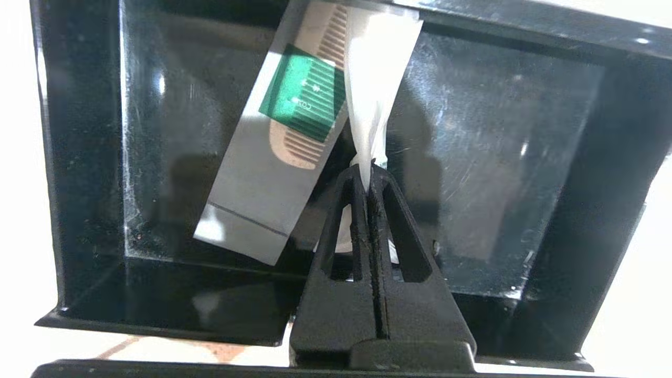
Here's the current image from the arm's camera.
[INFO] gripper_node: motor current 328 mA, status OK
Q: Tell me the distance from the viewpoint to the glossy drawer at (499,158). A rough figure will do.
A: About 155mm
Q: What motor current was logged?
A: The logged motor current was 328 mA.
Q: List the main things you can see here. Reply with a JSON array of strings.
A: ["black tray", "comb in a clear wrapper", "white item held by the gripper", "black gripper fingers"]
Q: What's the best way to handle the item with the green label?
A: Pick up the comb gently by the edge of its wrapper so its thin teeth don't get bent.
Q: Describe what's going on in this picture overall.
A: A black gripper reaches over a shiny black tray and holds something white and thin between its fingers. Beside it in the tray lies a tan comb in a clear wrapper with a green label. The surface around the tray is very bright.
